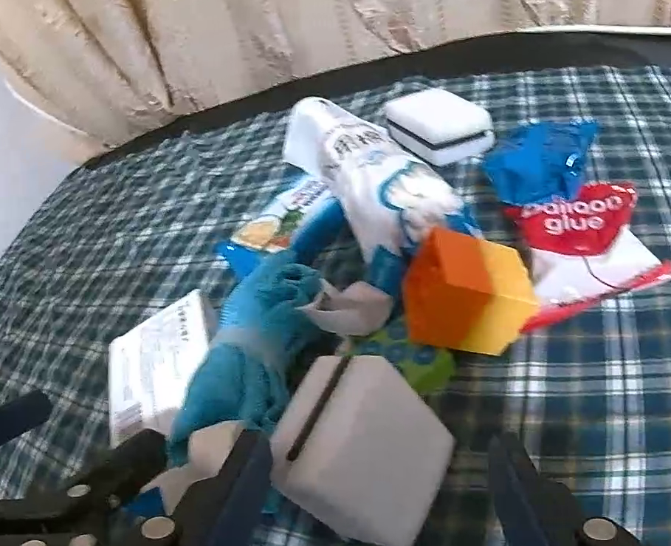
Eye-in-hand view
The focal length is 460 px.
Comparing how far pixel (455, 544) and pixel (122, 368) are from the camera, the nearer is pixel (455, 544).
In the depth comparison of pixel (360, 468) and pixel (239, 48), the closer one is pixel (360, 468).
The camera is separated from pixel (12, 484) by 224 mm.
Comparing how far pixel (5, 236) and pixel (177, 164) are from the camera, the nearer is pixel (177, 164).
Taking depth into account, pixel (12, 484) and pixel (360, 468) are 265 mm apart.
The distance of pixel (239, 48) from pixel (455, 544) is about 519 mm.
